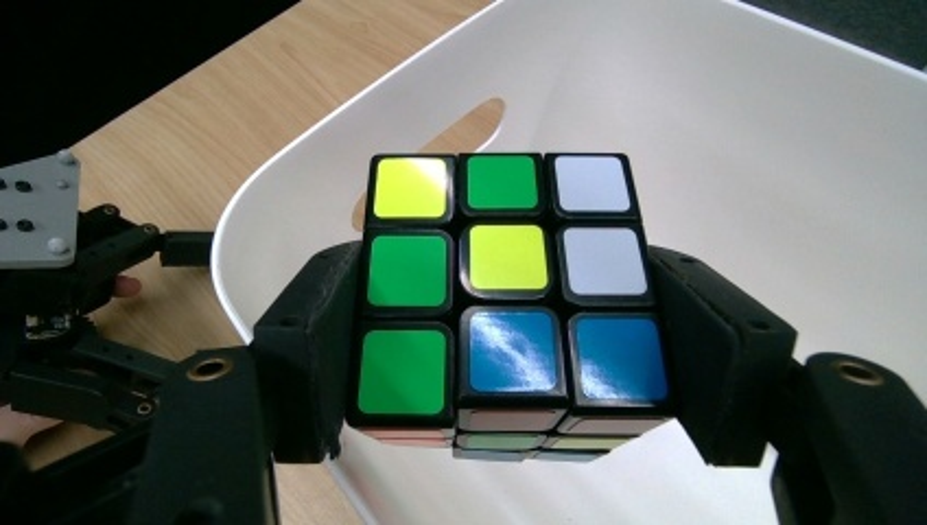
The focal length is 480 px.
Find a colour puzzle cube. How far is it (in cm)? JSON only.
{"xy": [510, 364], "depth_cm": 8.3}
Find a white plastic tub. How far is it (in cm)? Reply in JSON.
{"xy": [764, 121], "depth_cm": 17.0}
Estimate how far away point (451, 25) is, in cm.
39.0
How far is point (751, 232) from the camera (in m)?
0.203
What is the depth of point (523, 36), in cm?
18.2
